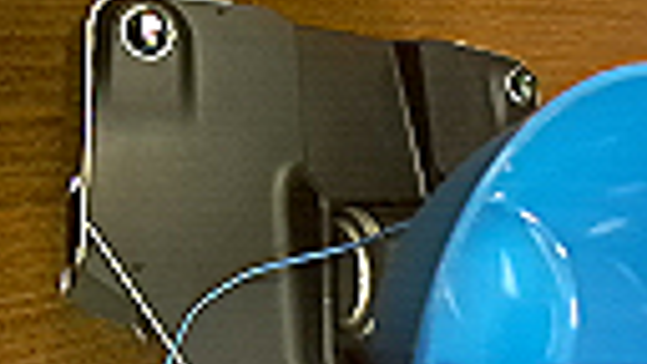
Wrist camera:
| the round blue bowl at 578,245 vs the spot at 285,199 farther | the spot at 285,199 |
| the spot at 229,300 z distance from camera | 0.43 meters |
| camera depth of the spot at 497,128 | 0.68 meters |
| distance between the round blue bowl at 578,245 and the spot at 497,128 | 0.53 meters |
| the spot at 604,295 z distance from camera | 0.18 meters |
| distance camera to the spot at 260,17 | 0.51 meters |
